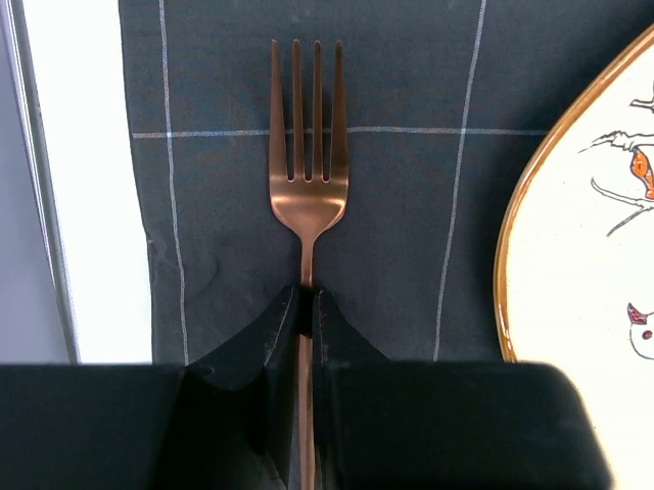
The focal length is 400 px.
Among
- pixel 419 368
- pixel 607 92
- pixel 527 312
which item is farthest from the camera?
pixel 527 312

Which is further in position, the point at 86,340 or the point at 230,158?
the point at 86,340

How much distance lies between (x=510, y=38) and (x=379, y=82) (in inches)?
1.60

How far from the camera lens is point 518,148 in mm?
128

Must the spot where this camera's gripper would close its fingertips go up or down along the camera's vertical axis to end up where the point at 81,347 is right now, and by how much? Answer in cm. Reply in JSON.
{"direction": "down", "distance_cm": 2.4}

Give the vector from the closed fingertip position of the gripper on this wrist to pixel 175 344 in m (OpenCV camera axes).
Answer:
(-0.053, 0.020, 0.008)

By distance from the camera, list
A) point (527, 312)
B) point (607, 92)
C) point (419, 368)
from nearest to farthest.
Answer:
point (419, 368) < point (607, 92) < point (527, 312)

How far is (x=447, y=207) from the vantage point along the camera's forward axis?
0.14m

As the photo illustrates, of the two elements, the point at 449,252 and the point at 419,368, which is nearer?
the point at 419,368

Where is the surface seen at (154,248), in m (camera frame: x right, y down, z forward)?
(-0.062, -0.001, 0.148)

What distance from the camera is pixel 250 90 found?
12.8cm

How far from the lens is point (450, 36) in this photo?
0.12 metres

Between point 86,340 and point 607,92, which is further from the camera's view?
point 86,340

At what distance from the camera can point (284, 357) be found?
0.341ft

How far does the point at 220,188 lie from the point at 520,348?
0.11 metres

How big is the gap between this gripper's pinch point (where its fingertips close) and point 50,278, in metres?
0.11

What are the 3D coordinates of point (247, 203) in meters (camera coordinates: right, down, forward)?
(-0.026, -0.017, 0.139)

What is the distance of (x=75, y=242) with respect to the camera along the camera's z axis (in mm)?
153

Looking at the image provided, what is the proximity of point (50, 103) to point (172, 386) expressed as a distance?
14.3 cm

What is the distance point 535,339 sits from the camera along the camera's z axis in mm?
132

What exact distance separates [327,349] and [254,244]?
0.07 m

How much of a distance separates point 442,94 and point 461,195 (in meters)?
0.03

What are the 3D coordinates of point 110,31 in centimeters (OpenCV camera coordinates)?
(-6.9, -7.2, 12.8)

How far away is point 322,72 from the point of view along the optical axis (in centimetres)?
12.4

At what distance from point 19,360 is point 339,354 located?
0.18 meters

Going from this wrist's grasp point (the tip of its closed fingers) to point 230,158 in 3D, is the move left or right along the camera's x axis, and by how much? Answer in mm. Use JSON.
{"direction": "left", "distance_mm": 26}

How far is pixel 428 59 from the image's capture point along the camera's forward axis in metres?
0.12
